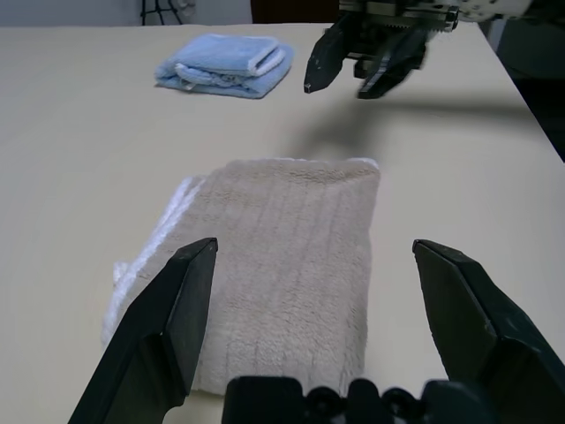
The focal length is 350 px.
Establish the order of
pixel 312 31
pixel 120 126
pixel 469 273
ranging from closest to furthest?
pixel 469 273
pixel 120 126
pixel 312 31

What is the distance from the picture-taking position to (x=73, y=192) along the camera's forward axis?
32.6 cm

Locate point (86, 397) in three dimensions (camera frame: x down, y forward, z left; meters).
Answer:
(0.032, 0.061, 0.034)

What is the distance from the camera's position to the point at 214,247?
118mm

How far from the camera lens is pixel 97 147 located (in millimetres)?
384

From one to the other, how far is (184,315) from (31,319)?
0.202 metres

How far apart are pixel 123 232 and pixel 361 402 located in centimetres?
26.2

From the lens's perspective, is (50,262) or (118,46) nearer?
(50,262)

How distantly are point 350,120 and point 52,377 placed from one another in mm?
340

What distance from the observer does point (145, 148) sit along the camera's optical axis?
37.3 cm

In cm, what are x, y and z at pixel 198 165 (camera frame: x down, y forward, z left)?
(-4.9, 34.2, 8.2)

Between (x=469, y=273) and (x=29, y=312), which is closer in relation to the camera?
(x=469, y=273)

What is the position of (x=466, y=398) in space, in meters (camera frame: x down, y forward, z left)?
(0.032, 0.061, -0.032)

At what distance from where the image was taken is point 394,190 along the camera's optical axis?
293 mm

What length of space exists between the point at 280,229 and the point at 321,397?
167 millimetres

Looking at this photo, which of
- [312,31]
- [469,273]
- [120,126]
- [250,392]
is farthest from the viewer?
[312,31]

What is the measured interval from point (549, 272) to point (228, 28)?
2.269ft

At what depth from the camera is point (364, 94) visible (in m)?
0.234

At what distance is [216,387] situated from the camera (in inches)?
6.66

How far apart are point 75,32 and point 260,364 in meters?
0.893

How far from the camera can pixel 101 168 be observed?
1.154 ft

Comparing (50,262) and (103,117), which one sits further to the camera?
(103,117)

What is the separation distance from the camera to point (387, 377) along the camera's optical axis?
7.23 inches
